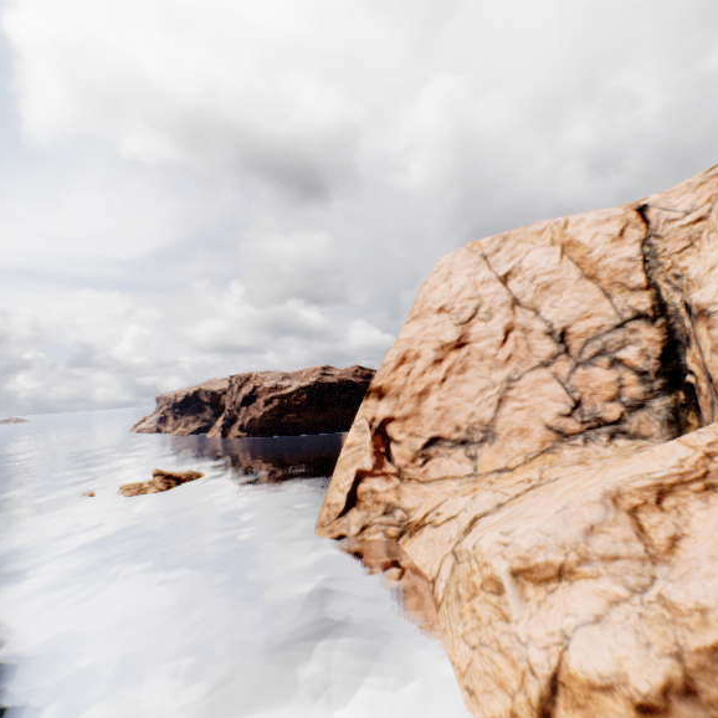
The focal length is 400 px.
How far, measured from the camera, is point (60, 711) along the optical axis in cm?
1569

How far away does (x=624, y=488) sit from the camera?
51.4 ft

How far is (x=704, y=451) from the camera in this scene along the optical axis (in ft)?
52.3

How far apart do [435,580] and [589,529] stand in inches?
406

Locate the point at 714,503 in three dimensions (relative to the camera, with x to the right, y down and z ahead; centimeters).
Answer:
(1277, 518, 1377)

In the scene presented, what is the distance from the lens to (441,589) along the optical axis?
2037cm

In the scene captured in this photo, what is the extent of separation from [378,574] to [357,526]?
684 cm

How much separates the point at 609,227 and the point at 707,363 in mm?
17188

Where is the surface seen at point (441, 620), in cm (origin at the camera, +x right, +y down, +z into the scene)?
(396, 1241, 1879)

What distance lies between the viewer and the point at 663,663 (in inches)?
401

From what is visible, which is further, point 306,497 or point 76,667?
point 306,497

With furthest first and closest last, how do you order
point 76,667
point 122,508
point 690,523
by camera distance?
point 122,508
point 76,667
point 690,523

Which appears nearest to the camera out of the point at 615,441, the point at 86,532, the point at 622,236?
the point at 615,441

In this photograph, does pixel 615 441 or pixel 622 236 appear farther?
pixel 622 236

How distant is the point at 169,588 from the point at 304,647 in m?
11.2

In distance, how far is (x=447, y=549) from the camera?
2304cm

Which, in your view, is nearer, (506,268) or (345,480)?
(345,480)

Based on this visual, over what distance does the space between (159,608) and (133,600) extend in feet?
7.34

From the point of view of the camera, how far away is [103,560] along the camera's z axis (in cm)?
2960

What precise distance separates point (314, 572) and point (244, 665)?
8.17 m

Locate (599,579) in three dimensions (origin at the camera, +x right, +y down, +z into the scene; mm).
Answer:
(8011, 7324, 12940)

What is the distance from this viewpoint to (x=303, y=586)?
23417 millimetres

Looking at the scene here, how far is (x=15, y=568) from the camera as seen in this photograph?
29566mm
